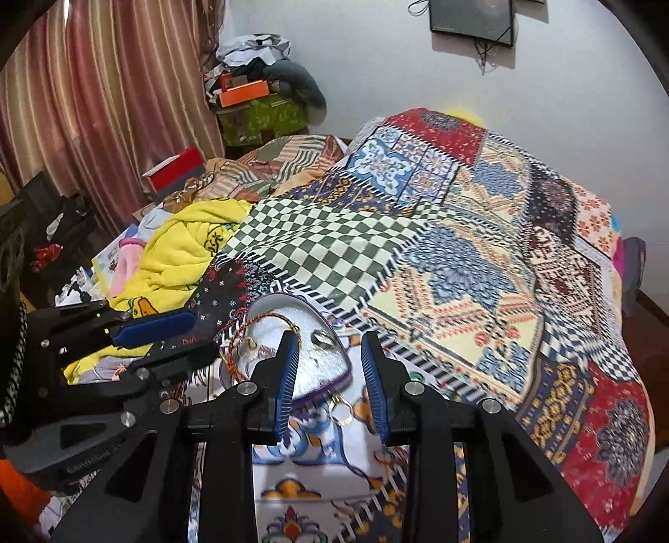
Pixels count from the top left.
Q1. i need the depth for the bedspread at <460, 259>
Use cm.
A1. 24.9 centimeters.

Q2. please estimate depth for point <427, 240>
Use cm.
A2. 27.0 centimeters.

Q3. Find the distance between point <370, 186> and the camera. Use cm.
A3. 46.3 centimeters.

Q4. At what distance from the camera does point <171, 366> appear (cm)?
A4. 10.9 centimeters.

